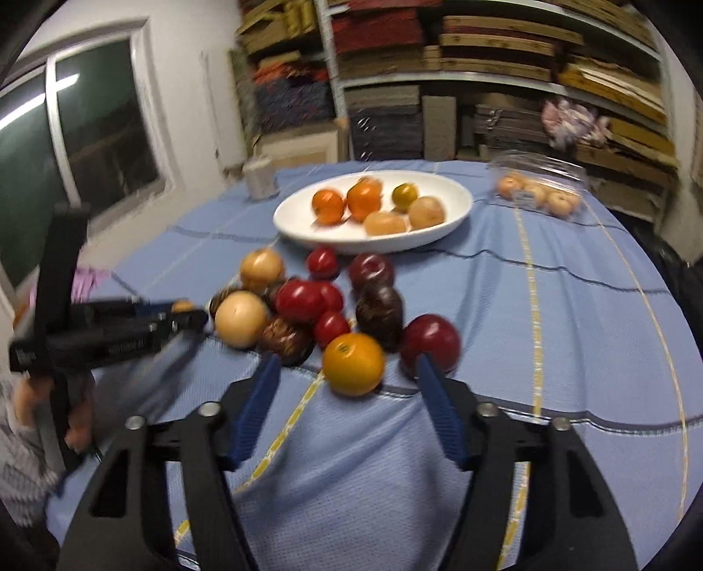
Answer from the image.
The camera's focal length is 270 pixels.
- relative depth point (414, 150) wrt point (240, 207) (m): 0.72
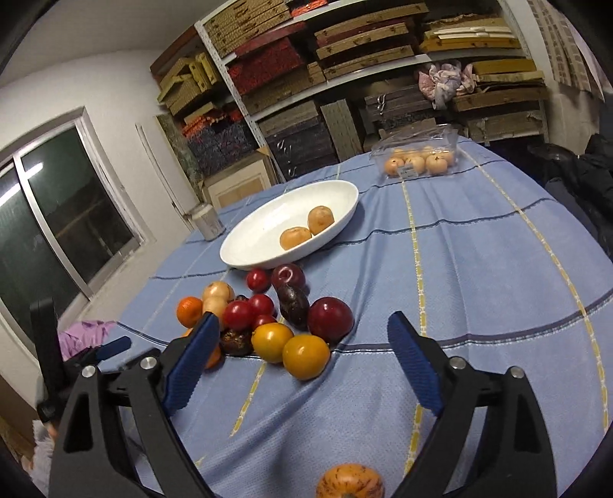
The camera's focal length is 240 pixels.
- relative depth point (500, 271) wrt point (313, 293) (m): -0.10
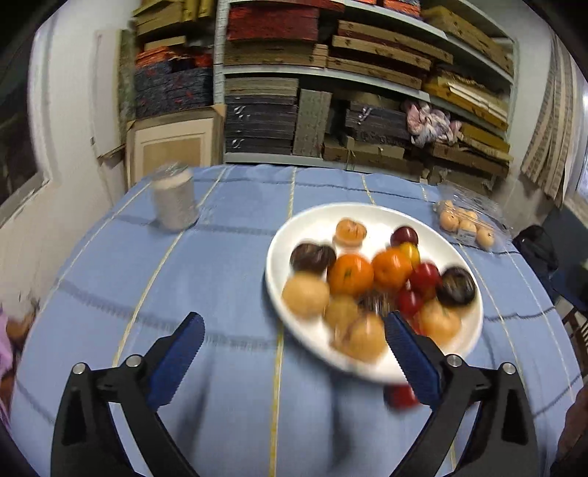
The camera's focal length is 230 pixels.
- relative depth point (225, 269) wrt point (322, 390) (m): 0.10
